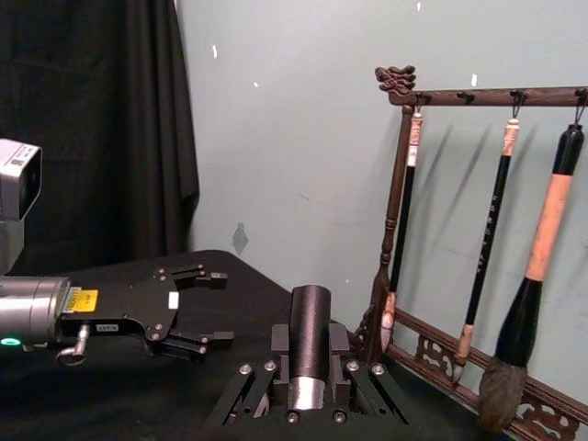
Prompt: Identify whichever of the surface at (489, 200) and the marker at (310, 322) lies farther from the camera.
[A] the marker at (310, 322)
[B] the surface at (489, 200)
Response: B

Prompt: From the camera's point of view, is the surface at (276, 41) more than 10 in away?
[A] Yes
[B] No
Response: A

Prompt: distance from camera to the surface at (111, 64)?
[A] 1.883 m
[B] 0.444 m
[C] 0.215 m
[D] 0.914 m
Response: D

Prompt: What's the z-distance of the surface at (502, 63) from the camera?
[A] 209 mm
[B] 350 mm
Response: B

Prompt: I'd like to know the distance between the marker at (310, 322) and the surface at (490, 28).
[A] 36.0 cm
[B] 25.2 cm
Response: A

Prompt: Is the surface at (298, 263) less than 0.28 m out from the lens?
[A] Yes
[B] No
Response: B

